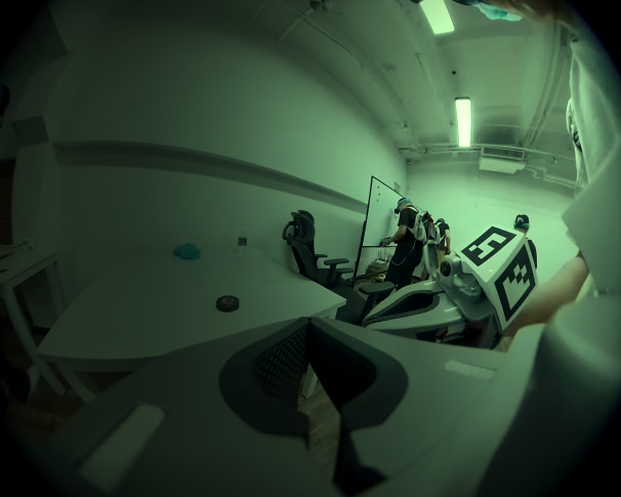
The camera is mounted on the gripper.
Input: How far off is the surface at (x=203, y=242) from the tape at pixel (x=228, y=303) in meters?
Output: 0.96
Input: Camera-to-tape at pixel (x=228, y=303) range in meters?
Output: 0.44
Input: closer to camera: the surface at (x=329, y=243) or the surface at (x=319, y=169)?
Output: surface at (x=319, y=169)
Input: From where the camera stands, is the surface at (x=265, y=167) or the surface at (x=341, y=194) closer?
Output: surface at (x=265, y=167)
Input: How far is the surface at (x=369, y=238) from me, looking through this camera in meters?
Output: 1.94
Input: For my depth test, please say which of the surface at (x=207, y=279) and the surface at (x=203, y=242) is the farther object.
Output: surface at (x=203, y=242)
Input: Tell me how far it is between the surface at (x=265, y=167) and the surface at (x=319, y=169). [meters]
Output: 0.64
